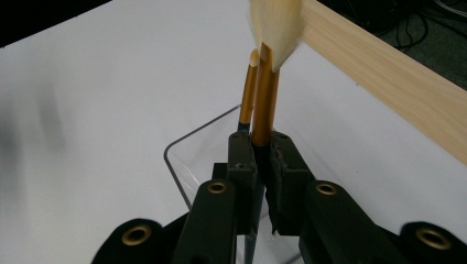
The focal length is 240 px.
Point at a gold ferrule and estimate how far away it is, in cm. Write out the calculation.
Location: (268, 77)
Edges: (260, 146), (271, 51)
Apparent span = √((271 - 260)² + (146 - 51)²) = 96 px
Physical span ≈ 3.6 cm
Distance from the camera = focal length × physical span / apparent span = 240 × 3.6 / 96 = 9.0 cm
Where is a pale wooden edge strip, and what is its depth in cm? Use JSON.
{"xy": [425, 98], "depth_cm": 27.5}
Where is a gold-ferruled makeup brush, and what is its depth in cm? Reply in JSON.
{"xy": [246, 109], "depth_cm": 12.6}
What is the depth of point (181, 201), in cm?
22.7
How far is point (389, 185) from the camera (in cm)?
21.0
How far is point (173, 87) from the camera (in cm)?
30.6
